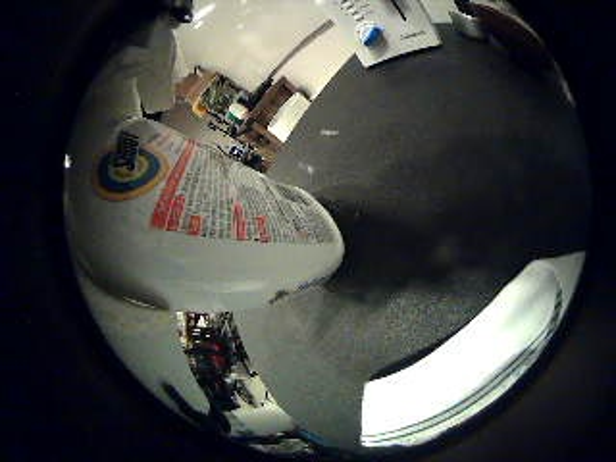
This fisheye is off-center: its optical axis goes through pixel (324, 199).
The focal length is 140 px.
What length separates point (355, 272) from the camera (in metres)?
0.104

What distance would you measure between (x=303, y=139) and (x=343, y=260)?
8.57 inches

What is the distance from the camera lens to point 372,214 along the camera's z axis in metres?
0.115

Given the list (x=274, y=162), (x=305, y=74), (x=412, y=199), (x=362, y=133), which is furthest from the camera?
(x=305, y=74)

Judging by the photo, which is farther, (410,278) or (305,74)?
(305,74)

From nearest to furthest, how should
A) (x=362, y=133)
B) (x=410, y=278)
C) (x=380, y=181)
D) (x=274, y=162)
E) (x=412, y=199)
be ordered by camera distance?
1. (x=410, y=278)
2. (x=412, y=199)
3. (x=380, y=181)
4. (x=362, y=133)
5. (x=274, y=162)

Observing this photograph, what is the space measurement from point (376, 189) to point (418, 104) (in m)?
0.110

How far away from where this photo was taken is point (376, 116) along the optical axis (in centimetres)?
15.9

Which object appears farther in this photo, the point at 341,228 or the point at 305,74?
the point at 305,74

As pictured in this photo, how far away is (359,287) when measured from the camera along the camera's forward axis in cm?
9.6

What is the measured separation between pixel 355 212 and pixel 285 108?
35.51 inches

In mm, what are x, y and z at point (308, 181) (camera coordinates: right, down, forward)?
(-24, -17, 188)

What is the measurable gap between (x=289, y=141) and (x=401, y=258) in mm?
291

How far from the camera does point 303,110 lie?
0.693m

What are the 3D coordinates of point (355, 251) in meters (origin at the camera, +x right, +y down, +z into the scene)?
(0.023, 0.045, 0.112)

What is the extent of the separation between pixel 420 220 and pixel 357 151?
0.099m

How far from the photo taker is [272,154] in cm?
107.1

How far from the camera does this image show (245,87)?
123.2 cm

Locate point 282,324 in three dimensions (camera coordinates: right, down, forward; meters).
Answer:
(-0.050, 0.143, 0.121)

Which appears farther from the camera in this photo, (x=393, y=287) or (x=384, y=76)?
(x=384, y=76)

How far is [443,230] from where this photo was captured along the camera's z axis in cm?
7.7

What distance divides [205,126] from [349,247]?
233.77 inches

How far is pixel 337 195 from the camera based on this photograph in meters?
0.148
